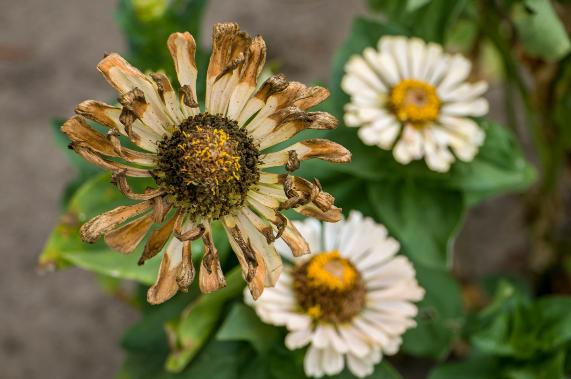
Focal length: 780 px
The distance from the camera to the white flower at <415, 102> exceeds that to the cream colored petal at <102, 142> by 5 centimeters.
Along the camera's viewing axis, the daisy-like flower at <208, 160> is 16 centimeters out.
The dark brown disc florets at <207, 166> sit 16 centimeters from the camera.
The point at <436, 309> lies at a distance from the dark brown disc florets at <207, 166> of about 10 centimeters.
The distance between the camera and the blurred leaf at <200, 321> comes out to 21 centimeters.
The range from the camera to the point at <400, 104> is 21 centimeters.
